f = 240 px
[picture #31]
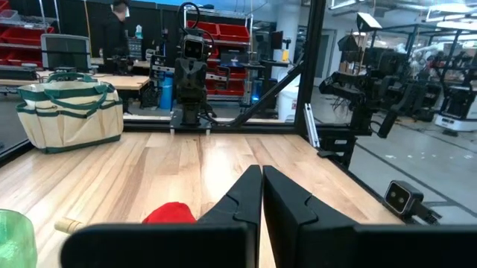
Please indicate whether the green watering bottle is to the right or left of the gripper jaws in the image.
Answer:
Left.
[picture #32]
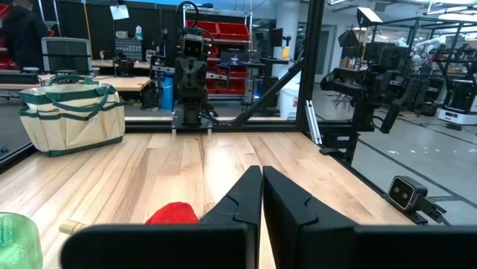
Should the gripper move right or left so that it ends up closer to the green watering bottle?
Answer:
Left.
